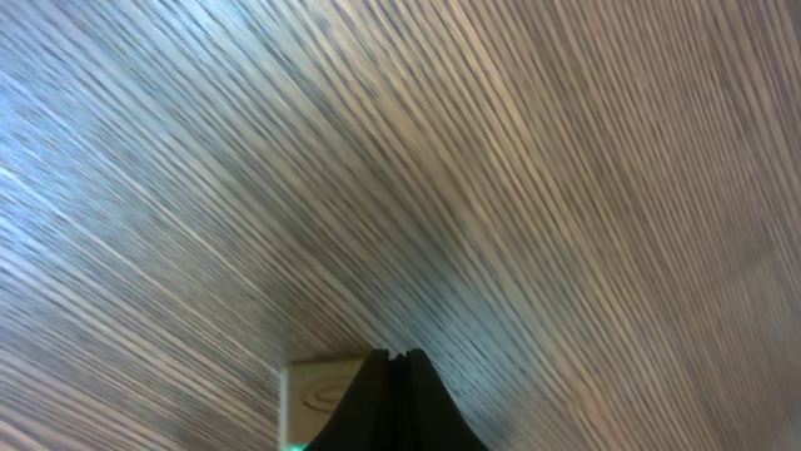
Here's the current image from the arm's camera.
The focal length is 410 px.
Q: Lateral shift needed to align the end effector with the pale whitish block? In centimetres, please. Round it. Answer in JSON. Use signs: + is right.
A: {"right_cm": -2}
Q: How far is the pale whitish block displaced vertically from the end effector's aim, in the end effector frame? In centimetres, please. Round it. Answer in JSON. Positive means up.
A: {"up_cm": -2}
